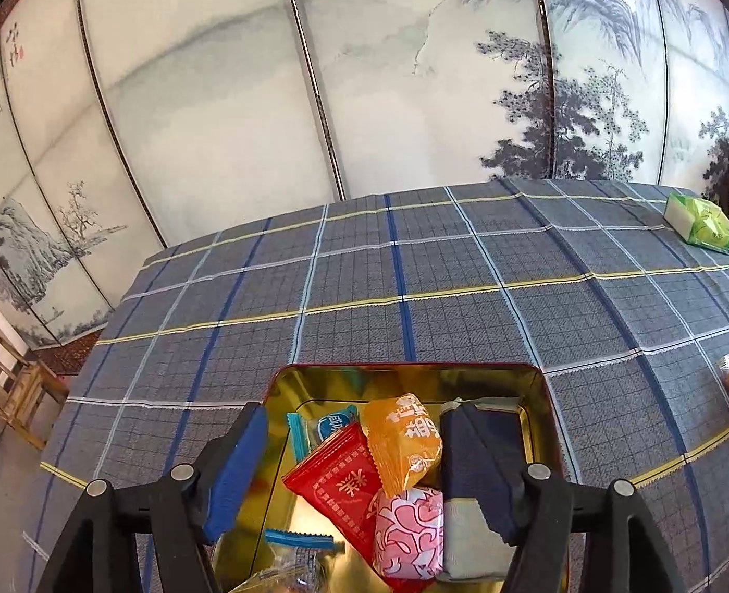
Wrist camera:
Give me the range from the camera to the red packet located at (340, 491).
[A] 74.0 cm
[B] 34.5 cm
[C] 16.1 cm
[C] 16.1 cm
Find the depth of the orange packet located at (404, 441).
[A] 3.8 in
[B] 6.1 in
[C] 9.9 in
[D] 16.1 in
[B] 6.1 in
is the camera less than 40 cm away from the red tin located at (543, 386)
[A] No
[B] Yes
[B] Yes
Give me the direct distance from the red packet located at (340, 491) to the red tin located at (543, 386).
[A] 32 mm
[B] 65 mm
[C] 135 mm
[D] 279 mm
[C] 135 mm
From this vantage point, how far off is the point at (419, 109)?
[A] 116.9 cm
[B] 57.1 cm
[B] 57.1 cm
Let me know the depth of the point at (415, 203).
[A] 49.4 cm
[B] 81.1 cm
[A] 49.4 cm
